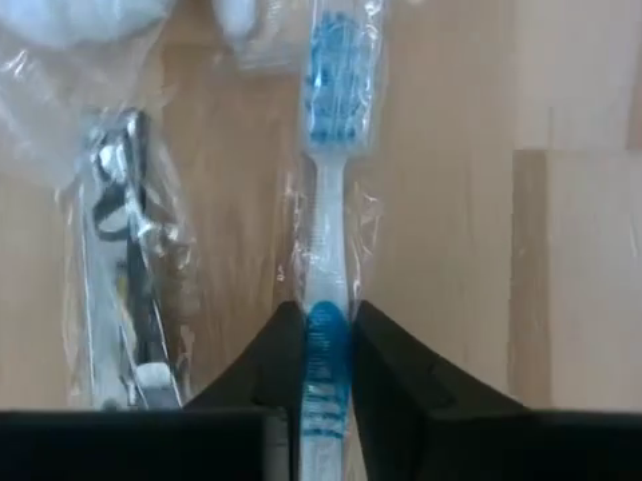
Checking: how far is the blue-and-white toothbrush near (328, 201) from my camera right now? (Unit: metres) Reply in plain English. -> The blue-and-white toothbrush near (328, 201) appears at a camera distance of 0.106m.
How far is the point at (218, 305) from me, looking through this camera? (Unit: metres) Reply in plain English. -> The point at (218, 305) sits 0.107m from the camera.
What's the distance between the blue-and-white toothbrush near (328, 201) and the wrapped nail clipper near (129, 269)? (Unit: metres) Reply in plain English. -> The blue-and-white toothbrush near (328, 201) and the wrapped nail clipper near (129, 269) sit about 0.052m from each other.
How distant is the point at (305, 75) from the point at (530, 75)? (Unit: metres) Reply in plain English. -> The distance of the point at (530, 75) from the point at (305, 75) is about 0.056m.
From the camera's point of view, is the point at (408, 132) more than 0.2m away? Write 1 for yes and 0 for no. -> 0
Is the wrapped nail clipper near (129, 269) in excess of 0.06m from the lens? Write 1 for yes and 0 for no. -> 1
